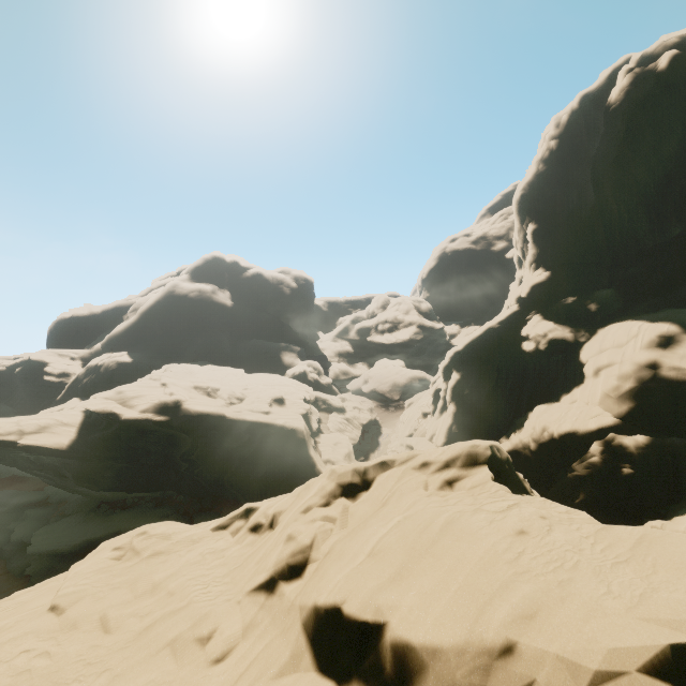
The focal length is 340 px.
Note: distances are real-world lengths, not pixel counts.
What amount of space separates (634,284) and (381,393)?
47683 millimetres

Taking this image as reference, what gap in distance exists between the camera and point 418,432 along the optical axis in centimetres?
4662

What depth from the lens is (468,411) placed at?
3606 cm

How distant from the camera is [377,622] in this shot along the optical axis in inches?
275

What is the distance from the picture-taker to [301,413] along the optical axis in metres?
43.9

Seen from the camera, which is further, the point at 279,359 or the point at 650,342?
the point at 279,359

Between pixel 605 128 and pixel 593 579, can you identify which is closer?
pixel 593 579

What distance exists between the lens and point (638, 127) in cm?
2900

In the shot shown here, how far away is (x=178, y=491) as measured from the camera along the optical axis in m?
38.1

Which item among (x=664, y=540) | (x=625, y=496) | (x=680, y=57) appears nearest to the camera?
(x=664, y=540)

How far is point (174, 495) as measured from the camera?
137ft

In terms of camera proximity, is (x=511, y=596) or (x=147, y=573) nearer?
(x=511, y=596)

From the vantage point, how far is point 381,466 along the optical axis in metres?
12.7

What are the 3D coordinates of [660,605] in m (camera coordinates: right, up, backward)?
(4.79, -3.95, -5.17)

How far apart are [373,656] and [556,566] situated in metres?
3.96

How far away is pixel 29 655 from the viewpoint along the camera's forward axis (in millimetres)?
9102

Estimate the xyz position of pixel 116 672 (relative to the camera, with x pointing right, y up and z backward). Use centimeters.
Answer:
(-580, -844, -878)

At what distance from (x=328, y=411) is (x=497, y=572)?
1956 inches

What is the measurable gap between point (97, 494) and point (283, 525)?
4207 centimetres

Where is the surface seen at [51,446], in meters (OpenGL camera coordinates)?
(-26.75, -9.51, -31.53)

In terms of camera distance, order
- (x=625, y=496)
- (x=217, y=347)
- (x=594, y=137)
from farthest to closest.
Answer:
(x=217, y=347) > (x=594, y=137) > (x=625, y=496)

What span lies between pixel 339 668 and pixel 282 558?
3.47m

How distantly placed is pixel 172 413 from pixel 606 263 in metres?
48.1
